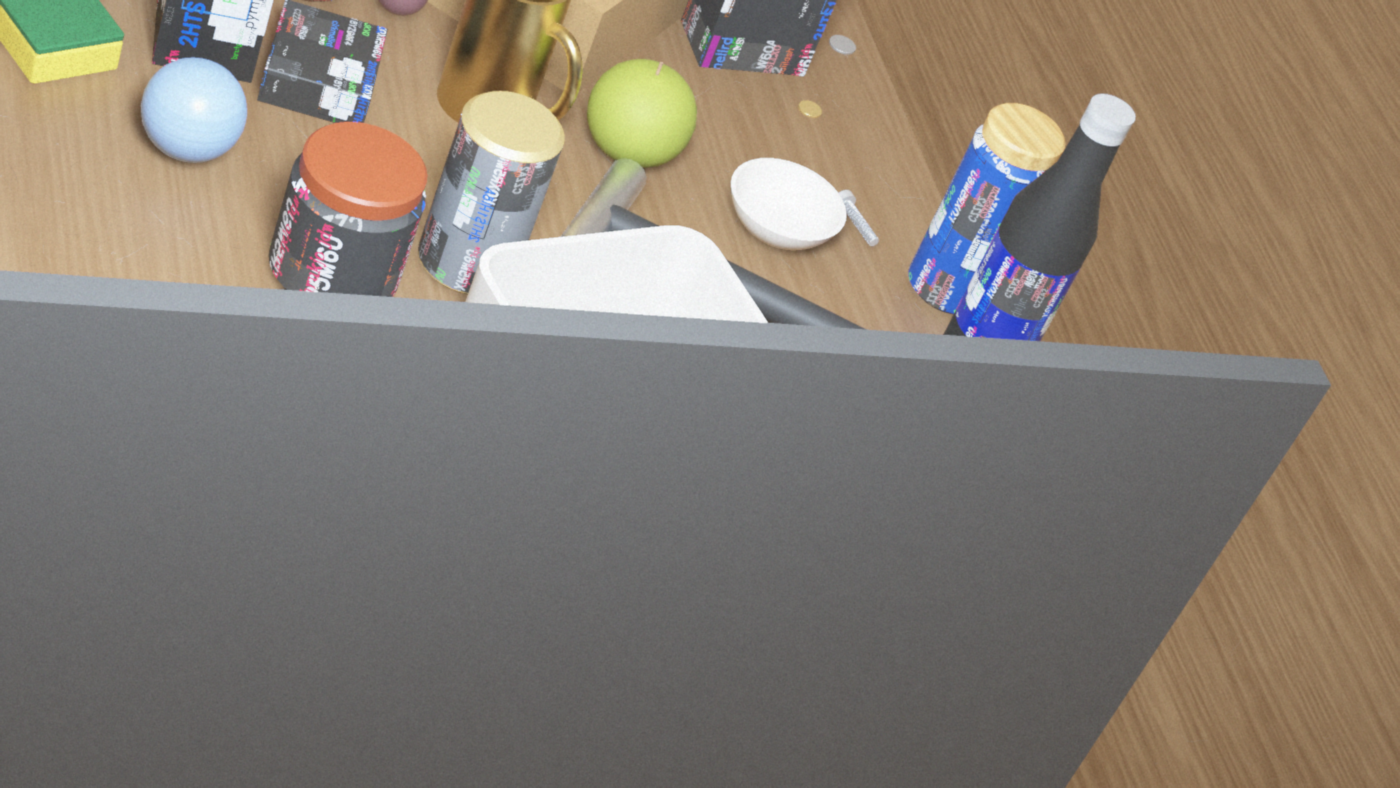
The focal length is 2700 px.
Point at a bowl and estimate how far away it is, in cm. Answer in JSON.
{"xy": [786, 204], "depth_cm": 189.7}
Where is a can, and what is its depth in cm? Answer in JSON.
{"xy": [489, 184], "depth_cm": 166.7}
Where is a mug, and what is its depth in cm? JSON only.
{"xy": [508, 52], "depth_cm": 180.9}
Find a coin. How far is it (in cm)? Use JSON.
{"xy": [809, 109], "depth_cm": 199.4}
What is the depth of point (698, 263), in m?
1.735
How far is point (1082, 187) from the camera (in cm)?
171.5
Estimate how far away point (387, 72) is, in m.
1.870
